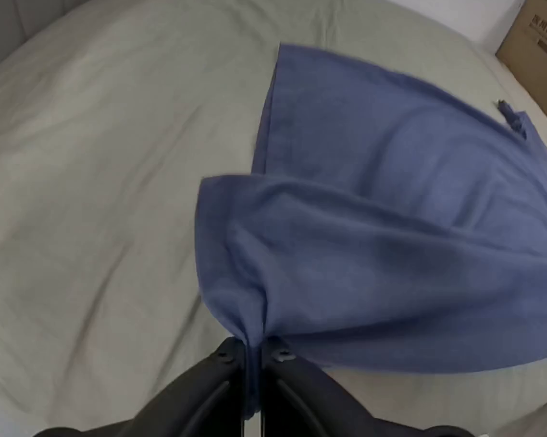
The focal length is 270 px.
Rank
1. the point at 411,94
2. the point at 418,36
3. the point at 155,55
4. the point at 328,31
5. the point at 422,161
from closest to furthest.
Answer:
1. the point at 422,161
2. the point at 155,55
3. the point at 411,94
4. the point at 328,31
5. the point at 418,36

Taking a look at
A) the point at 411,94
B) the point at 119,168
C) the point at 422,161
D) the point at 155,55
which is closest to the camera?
the point at 119,168

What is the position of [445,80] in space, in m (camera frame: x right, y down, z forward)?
(0.311, -0.246, 0.389)

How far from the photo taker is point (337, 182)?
0.667 ft

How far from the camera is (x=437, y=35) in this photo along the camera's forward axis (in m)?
0.597

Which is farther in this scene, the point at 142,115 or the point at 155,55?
the point at 155,55

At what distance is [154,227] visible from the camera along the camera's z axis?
161mm

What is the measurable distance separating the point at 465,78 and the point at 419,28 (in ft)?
0.948

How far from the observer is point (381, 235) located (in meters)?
0.181

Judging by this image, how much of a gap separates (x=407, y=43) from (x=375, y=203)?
0.483 metres

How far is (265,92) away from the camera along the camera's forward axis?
253 millimetres

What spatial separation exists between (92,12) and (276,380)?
0.665 metres

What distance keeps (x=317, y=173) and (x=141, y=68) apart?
0.751ft

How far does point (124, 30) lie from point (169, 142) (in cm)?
29.1

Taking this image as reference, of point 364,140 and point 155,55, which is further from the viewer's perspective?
point 155,55

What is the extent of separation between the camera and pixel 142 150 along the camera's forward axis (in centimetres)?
19.2

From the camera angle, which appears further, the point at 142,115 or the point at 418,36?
the point at 418,36

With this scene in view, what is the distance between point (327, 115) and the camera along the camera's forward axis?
24.8cm

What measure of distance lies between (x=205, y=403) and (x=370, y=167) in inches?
8.26

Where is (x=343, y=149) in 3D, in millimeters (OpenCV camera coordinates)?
(61, -59, 226)

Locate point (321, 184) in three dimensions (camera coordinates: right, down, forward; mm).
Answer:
(35, -24, 193)

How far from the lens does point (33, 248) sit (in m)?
0.136

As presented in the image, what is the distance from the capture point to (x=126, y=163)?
0.603 ft
